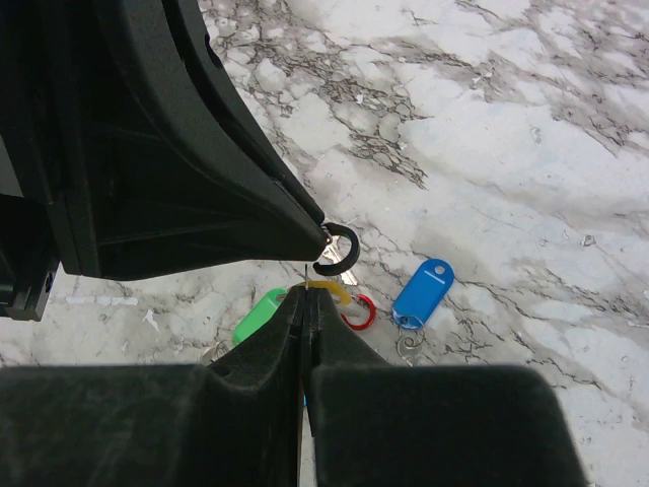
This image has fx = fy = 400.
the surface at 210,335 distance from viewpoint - 26.5 cm.
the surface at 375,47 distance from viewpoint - 32.1 cm.
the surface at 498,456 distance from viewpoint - 3.0 cm.
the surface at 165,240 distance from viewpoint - 13.3 cm.
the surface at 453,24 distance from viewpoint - 31.3 cm.
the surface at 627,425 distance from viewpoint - 20.0 cm.
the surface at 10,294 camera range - 10.0 cm.
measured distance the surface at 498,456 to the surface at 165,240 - 12.4 cm.
